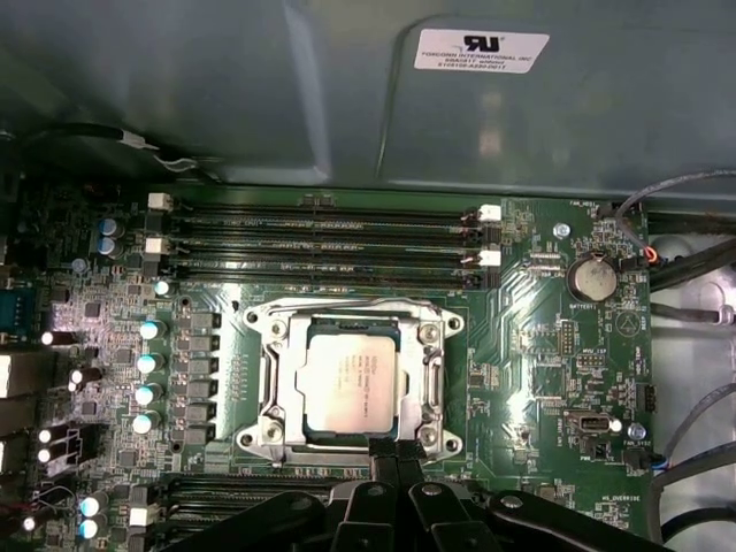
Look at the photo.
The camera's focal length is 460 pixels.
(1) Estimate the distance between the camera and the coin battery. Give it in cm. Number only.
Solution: 21.3
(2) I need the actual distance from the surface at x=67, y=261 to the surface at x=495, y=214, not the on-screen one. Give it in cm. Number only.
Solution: 20.0
